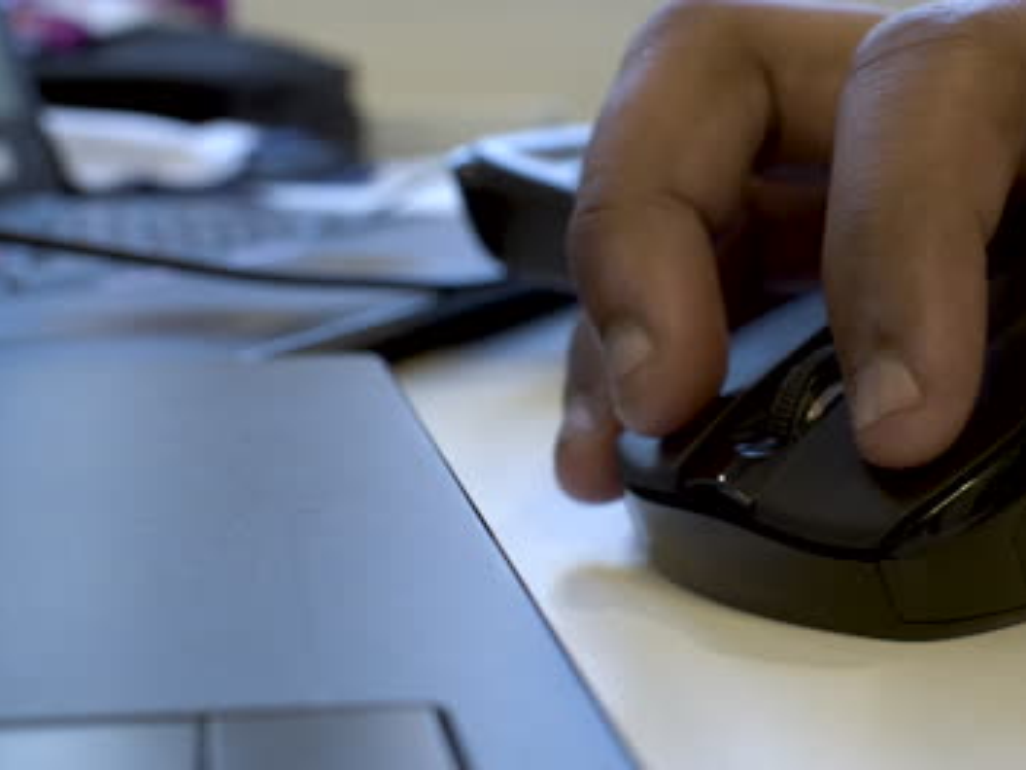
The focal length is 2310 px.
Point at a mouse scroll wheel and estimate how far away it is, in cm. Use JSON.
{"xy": [805, 395], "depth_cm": 31.5}
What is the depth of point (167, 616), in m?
0.250
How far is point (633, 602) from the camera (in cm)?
30.6
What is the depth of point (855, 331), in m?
0.303
